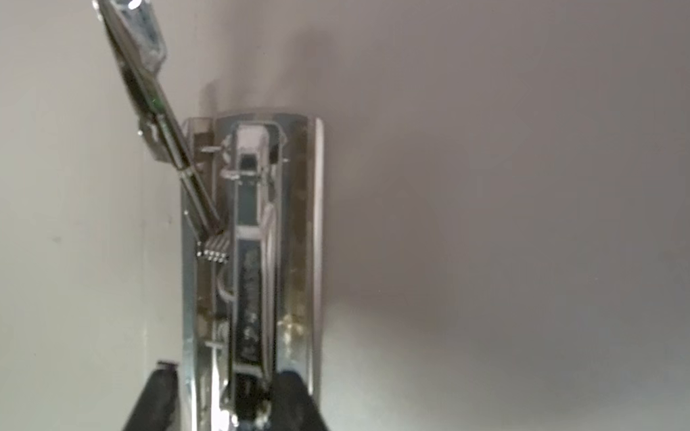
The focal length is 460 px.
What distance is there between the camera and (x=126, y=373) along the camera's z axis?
0.140 m

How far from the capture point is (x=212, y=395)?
0.403 feet

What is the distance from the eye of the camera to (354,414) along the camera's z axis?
4.99 inches

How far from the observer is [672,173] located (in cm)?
10.5

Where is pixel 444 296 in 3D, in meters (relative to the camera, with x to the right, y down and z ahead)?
(0.021, 0.016, 0.117)

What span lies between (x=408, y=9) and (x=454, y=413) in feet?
0.287

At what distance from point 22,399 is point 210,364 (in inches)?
3.51

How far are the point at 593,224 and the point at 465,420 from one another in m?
0.049

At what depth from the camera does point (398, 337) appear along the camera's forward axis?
121mm

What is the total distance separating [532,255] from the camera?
0.112 meters

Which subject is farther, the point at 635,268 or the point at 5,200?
the point at 5,200

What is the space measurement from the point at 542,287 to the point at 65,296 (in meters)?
0.136

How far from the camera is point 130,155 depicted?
0.128 metres

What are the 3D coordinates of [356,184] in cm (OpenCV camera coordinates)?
(0.2, -0.8, 11.6)

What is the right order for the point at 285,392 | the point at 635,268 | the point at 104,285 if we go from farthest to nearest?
the point at 104,285 > the point at 635,268 > the point at 285,392

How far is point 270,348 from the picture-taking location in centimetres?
11.2

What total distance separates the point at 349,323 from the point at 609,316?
0.171 feet

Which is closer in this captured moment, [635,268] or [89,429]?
[635,268]

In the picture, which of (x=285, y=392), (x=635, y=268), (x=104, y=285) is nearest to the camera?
(x=285, y=392)

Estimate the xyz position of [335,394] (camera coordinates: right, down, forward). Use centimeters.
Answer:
(-0.4, 4.2, 12.7)

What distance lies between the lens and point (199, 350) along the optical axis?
12.2 centimetres

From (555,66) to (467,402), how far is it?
0.235ft
